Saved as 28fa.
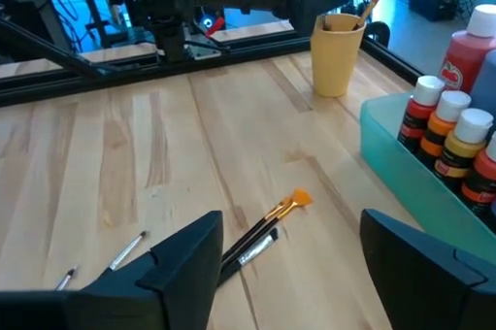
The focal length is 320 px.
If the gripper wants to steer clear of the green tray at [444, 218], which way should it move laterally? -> left
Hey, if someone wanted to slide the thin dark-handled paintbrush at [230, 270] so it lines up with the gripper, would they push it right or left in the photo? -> right
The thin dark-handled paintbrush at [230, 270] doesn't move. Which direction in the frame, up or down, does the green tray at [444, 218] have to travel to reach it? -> down
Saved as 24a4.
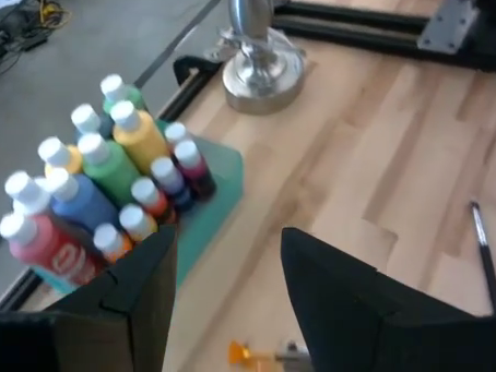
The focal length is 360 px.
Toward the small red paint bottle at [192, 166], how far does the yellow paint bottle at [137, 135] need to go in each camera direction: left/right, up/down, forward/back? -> right by 63 millimeters, down by 34 millimeters, forward by 25 millimeters
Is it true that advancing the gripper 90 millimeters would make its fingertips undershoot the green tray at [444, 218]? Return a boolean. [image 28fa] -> true
